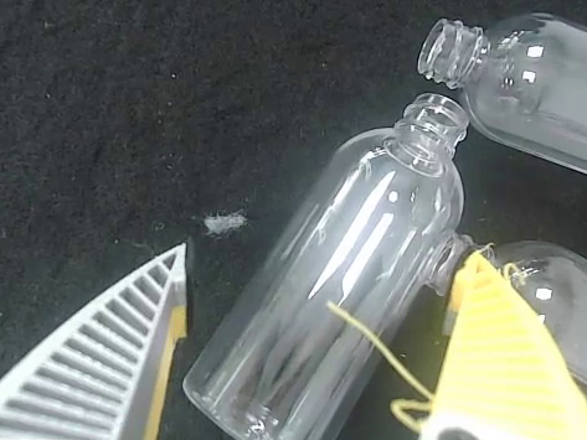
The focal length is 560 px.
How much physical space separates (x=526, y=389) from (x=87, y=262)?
125 millimetres

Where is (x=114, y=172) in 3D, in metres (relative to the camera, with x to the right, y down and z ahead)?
(-0.056, -0.015, 0.174)

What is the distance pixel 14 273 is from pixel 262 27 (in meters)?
0.112

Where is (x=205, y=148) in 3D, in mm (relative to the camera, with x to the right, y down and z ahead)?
(-28, -23, 180)

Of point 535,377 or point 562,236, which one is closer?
point 535,377

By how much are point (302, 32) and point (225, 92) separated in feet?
0.112

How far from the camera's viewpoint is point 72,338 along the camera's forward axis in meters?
0.103

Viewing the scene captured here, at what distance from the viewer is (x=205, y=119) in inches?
7.11

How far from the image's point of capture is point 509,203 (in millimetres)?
195

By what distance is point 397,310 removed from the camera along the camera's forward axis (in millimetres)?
153

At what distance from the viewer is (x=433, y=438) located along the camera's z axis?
0.082 metres

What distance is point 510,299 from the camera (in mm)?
122

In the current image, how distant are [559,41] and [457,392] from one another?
0.333ft

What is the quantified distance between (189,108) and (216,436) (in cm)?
10.1

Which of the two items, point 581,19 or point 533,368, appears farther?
point 581,19

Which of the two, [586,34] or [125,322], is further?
[586,34]

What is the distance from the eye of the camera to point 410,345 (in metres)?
0.184

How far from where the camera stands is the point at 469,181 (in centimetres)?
19.4

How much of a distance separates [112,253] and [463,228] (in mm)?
114

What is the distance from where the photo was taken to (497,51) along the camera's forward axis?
15.5 cm

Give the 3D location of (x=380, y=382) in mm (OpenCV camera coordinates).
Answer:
(27, 50, 182)
